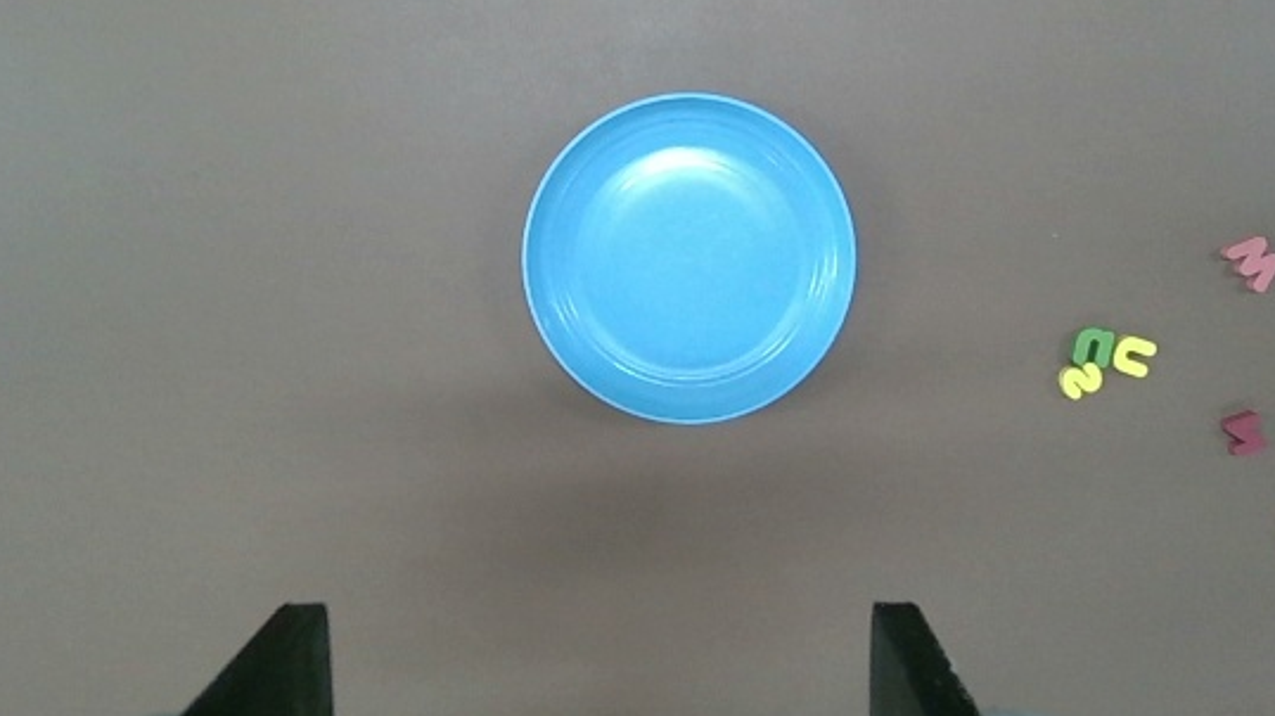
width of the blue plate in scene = 20 cm.
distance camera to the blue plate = 56 cm.
